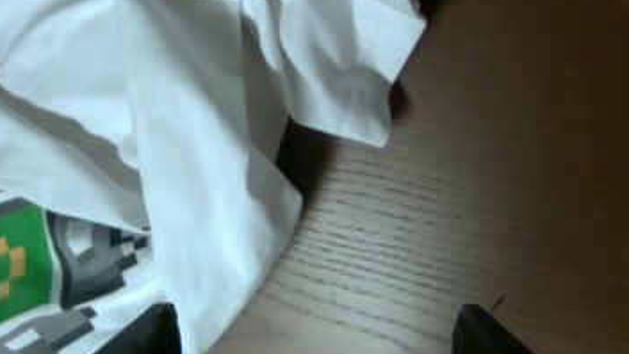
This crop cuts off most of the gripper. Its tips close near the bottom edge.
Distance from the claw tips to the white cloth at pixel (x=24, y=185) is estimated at 24 cm.
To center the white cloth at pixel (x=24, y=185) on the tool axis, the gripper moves 15 cm left and 7 cm down.
